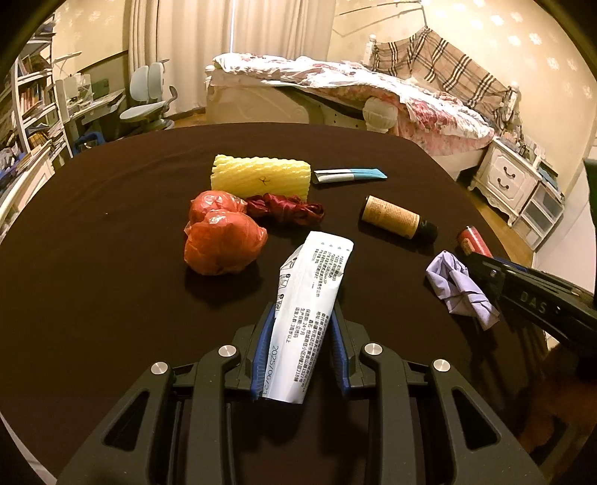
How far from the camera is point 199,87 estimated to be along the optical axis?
6.222 ft

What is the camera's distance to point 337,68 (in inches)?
31.91

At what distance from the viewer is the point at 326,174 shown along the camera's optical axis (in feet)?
0.741

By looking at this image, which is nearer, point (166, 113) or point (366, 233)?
point (366, 233)

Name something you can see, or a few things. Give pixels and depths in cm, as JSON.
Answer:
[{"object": "flattened white printed tube", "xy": [310, 313], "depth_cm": 10.0}, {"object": "dark brown tablecloth-covered table", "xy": [112, 231], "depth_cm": 16.2}]

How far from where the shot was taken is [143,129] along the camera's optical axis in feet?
5.318

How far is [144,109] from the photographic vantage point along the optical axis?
1.354 metres

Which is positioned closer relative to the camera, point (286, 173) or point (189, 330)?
point (189, 330)

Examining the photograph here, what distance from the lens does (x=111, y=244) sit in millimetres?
152

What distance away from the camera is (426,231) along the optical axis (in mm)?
171

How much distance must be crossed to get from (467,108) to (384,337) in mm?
2011

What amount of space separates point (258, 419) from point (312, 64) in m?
1.262

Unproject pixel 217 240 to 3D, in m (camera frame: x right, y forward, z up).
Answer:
(-0.046, 0.124, 0.006)

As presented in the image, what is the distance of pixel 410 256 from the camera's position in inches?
6.91

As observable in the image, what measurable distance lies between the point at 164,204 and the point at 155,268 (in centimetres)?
7.9

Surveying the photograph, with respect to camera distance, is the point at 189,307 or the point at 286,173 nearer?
the point at 189,307

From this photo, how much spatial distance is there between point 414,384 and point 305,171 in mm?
179

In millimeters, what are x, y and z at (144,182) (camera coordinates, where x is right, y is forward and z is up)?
(-181, 214, 80)
